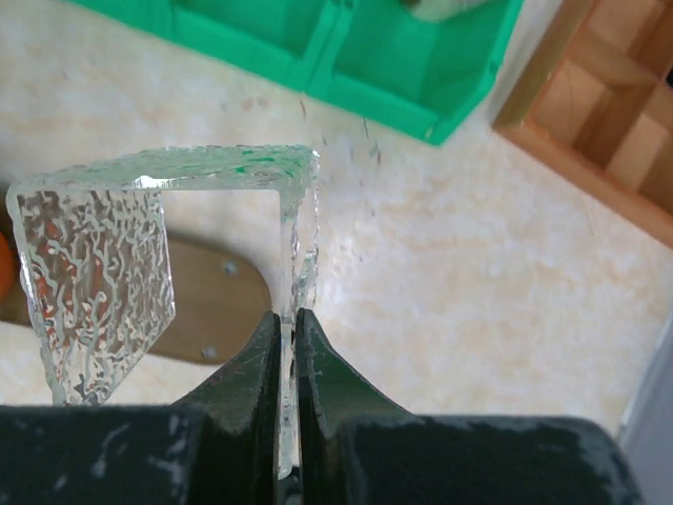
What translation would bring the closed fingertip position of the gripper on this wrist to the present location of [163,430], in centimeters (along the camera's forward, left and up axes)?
(-11.6, -0.3, 0.9)

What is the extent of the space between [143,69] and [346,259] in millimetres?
233

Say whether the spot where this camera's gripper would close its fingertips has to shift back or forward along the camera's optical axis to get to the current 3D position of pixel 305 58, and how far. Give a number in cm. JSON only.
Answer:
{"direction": "forward", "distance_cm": 18.0}

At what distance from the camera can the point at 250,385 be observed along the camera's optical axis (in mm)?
83

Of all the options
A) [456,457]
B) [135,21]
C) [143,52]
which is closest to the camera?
[456,457]

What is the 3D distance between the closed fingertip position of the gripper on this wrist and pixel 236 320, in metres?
0.246

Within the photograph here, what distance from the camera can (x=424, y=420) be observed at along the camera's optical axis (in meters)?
0.034

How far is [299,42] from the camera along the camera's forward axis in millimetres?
372

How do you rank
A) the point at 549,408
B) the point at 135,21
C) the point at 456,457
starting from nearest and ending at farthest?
the point at 456,457 < the point at 135,21 < the point at 549,408

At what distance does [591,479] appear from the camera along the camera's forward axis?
3.2 cm

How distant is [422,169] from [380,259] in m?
0.089

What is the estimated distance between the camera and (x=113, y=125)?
0.358m

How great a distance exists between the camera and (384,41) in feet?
1.266

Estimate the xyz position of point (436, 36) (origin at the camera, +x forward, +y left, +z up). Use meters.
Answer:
(0.395, -0.085, 0.185)

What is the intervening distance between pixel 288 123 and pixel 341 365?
0.321 metres

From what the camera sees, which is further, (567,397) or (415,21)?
(567,397)

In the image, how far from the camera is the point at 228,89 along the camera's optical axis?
0.371 metres

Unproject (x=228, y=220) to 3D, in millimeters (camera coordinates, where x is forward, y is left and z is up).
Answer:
(390, 94, 28)

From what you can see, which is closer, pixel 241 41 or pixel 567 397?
pixel 241 41

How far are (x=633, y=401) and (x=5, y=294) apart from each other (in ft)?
2.044

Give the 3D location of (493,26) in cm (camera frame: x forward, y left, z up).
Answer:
(33.1, -11.1, 16.1)

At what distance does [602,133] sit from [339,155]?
23.8cm

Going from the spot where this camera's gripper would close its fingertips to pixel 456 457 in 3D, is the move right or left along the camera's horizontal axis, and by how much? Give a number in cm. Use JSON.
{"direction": "right", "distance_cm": 2.3}

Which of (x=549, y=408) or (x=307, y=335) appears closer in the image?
(x=307, y=335)

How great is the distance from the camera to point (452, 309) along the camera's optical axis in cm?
44.8

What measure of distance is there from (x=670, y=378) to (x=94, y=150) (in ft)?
2.023

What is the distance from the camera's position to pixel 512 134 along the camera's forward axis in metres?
0.407
